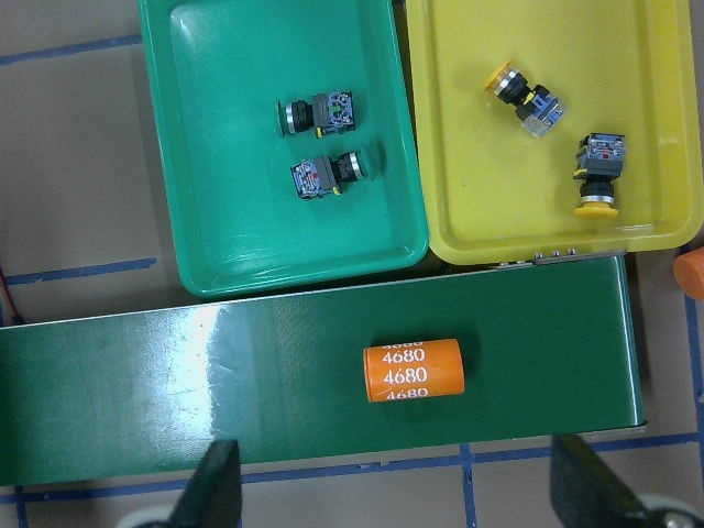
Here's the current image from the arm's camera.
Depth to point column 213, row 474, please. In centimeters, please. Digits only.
12.4
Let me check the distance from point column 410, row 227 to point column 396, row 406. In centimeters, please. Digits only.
17.4
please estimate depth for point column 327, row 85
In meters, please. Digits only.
0.528
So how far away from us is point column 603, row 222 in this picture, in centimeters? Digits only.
51.6
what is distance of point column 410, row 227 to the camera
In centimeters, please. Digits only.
51.0
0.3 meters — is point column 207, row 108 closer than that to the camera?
No.
